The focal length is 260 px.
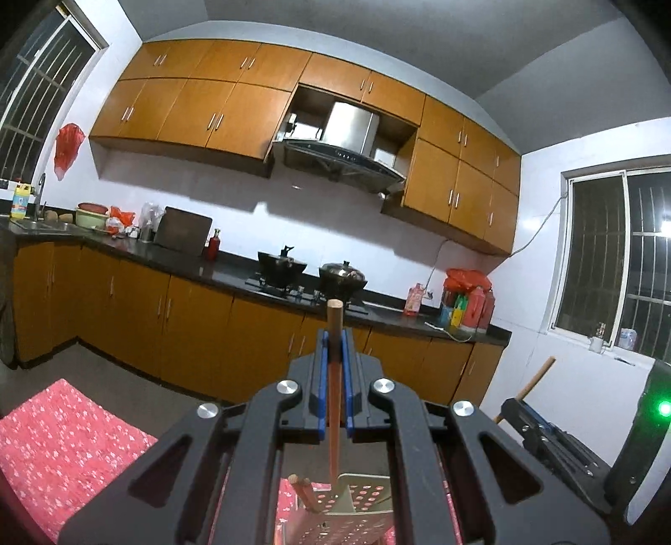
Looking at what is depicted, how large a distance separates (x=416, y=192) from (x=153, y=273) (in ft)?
5.48

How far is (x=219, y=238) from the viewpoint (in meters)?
1.73

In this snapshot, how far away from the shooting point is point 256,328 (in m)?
1.27

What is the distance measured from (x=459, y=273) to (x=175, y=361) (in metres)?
2.18

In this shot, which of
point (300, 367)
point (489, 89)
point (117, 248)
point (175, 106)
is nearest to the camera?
point (300, 367)

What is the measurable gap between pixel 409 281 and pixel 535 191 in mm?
1382

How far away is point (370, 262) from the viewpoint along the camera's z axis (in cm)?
195.1

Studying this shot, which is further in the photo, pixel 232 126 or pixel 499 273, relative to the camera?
pixel 499 273

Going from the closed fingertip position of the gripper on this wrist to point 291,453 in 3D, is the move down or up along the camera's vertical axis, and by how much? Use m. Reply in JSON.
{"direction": "down", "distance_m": 0.893}

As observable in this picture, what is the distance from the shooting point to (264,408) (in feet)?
0.22

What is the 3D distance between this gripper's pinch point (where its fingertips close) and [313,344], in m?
1.26

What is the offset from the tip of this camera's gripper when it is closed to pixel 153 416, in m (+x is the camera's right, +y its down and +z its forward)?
(-0.935, 0.706, 0.798)

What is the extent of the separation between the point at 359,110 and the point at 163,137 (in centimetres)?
135.3

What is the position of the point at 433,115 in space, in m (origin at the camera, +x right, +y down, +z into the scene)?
(0.737, -1.182, 1.563)

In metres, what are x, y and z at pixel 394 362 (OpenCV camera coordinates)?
(0.357, 0.528, 1.441)

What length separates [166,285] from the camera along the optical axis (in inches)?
45.72

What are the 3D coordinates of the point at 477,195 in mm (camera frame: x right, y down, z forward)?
(1080, -589, 1682)

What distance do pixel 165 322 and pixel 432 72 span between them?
8.589ft

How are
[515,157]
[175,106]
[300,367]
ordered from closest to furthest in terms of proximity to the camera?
[300,367]
[175,106]
[515,157]

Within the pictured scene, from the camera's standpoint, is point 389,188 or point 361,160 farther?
point 389,188

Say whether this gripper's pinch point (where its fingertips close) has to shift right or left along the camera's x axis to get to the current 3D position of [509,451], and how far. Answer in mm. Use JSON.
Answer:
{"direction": "right", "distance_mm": 47}

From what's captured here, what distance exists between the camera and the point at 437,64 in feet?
4.64

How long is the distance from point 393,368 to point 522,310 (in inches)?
44.12

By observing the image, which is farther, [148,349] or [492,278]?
[492,278]

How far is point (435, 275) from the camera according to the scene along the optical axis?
207.0 centimetres

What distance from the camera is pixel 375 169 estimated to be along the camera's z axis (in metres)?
1.46

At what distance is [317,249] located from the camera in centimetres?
186.8
